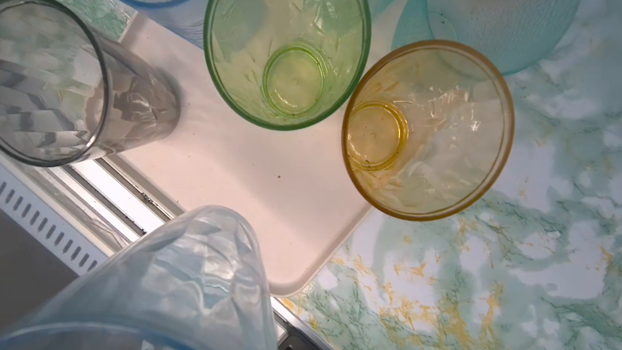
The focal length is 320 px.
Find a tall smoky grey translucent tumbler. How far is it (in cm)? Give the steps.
Location: (107, 105)
Endpoints: (16, 159), (102, 34)
Size in pixels = sqrt((102 - 16)**2 + (159 - 34)**2) = 152 px
Physical size ~ 8.4 cm
Depth = focal length * physical size / size in pixels = 320 * 8.4 / 152 = 17.7 cm
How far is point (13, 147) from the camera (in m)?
0.186
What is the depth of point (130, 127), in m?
0.210
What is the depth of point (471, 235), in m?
0.311
